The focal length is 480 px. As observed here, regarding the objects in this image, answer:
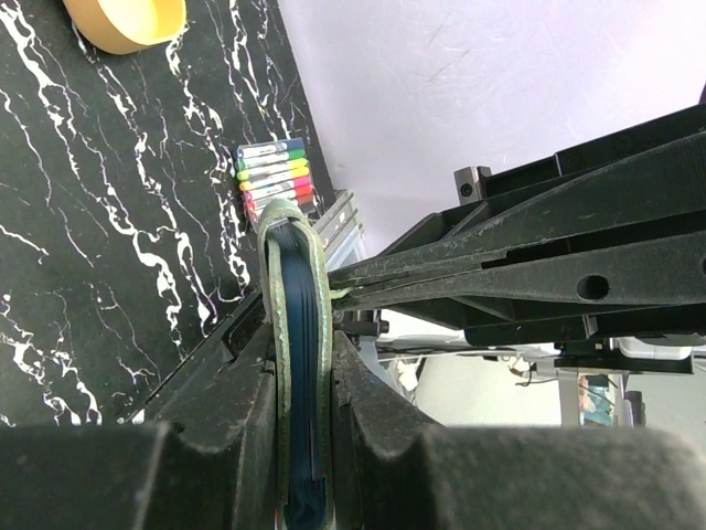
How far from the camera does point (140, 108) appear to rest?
1.400 ft

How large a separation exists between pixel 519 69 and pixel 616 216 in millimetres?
539

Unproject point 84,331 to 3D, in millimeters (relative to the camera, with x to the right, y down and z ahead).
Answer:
(-216, 54, 364)

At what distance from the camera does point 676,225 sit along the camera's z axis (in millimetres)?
154

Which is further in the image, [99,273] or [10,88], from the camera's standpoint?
[99,273]

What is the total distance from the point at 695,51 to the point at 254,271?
0.553 metres

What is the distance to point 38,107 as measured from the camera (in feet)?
1.110

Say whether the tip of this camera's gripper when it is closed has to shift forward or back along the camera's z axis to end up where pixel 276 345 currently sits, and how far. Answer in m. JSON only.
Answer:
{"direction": "back", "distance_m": 0.040}

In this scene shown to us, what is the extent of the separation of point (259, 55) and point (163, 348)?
0.390m

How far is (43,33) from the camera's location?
1.131 feet

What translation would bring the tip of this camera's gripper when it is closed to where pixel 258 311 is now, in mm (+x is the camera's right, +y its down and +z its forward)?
(-98, 37, 413)

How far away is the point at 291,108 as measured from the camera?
0.667 meters

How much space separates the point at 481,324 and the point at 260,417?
0.480 feet

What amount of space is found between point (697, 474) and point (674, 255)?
0.140m

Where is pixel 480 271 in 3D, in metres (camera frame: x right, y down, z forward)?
(0.041, 0.002, 0.157)

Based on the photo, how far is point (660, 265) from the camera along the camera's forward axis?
5.97 inches

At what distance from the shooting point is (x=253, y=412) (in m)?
0.075

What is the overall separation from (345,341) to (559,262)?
80 mm

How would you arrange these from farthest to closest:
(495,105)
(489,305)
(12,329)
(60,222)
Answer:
(495,105) > (60,222) > (12,329) > (489,305)

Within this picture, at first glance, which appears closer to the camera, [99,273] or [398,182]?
[99,273]

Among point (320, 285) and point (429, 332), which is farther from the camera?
point (429, 332)

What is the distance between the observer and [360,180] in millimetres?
790

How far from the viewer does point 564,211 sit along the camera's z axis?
0.158 meters

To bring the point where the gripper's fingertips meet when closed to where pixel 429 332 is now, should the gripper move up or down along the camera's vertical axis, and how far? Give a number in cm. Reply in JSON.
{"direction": "down", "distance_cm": 9.5}

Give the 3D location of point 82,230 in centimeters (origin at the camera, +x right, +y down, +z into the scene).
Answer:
(-21.9, -2.8, 36.7)

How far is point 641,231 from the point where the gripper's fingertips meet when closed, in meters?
0.111

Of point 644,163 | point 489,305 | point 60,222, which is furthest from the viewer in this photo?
point 60,222
